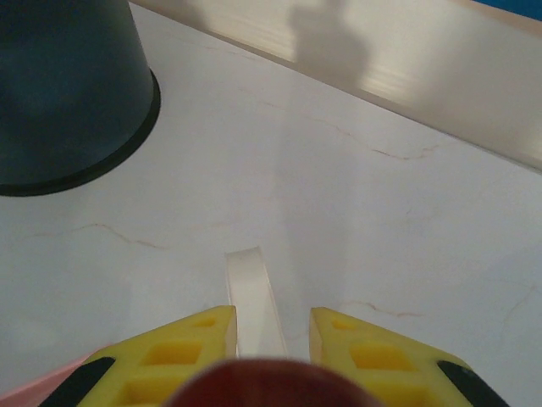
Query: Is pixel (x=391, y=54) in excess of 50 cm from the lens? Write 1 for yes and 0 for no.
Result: 0
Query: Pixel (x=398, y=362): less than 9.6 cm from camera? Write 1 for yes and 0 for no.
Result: 1
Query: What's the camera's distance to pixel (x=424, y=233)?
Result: About 31.9 cm.
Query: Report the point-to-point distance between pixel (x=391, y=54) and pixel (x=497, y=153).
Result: Roughly 17.6 cm in a straight line.
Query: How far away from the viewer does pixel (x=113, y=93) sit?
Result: The camera is 30.0 cm from pixel (x=113, y=93).
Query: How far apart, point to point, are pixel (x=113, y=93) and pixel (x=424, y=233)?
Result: It's about 31.9 cm.
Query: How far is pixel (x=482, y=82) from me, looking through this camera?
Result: 34.6 cm, roughly.
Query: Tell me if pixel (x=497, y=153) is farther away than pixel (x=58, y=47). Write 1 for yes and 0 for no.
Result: 1
